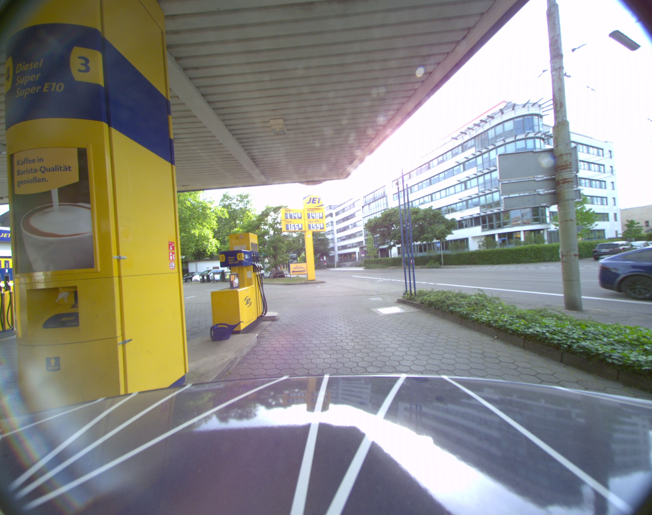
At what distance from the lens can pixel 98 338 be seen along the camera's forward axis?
5.96 ft

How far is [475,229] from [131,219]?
42.8 metres

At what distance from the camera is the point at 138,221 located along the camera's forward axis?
2273mm

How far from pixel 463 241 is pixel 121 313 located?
5040cm

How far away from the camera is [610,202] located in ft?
146

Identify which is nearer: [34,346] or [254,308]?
[34,346]

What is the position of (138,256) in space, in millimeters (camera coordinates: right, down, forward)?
(-1841, -31, 2240)

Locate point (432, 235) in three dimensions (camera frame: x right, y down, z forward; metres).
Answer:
(13.63, -3.23, 29.68)

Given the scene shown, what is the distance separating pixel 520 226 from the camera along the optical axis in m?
31.1

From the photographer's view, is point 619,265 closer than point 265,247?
Yes

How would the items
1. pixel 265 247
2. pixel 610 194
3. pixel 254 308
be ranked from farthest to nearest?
pixel 610 194 > pixel 265 247 > pixel 254 308

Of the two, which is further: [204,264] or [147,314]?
[204,264]

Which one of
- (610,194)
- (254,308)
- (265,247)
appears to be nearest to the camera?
(254,308)

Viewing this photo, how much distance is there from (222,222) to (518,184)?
234 ft

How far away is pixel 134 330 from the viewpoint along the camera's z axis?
2126 millimetres

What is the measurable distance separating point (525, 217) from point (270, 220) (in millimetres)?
33932

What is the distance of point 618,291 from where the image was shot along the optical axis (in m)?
7.32

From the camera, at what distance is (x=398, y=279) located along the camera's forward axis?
19626mm

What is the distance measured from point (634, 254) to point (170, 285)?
12.1 meters

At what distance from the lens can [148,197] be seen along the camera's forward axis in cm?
242

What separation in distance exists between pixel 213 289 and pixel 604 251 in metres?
35.1

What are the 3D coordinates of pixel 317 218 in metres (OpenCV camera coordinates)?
(-0.89, -3.82, 21.13)

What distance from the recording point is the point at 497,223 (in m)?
39.5
